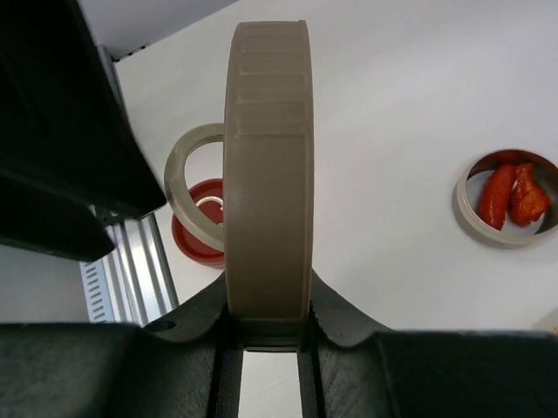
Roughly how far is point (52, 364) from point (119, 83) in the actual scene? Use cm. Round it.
74
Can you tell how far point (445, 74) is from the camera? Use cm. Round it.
51
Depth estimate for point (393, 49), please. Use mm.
544
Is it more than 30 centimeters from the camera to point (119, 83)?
Yep
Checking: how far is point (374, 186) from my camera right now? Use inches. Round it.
19
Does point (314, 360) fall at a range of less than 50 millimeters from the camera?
Nope
